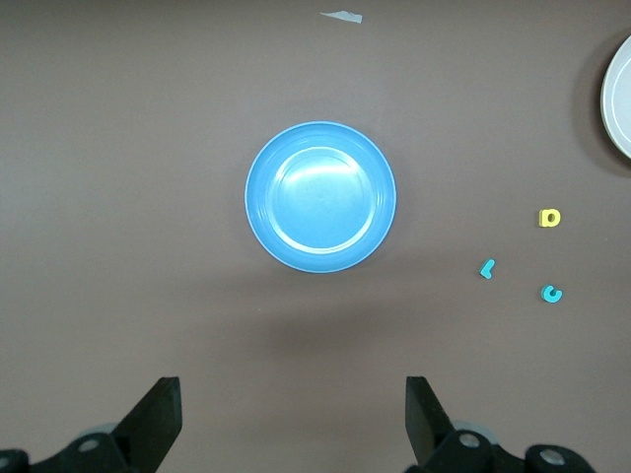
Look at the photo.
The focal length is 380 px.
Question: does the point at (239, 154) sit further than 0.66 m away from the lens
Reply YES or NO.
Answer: NO

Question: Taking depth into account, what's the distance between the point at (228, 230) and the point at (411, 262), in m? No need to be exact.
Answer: 0.26

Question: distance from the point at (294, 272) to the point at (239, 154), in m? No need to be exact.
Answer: 0.18

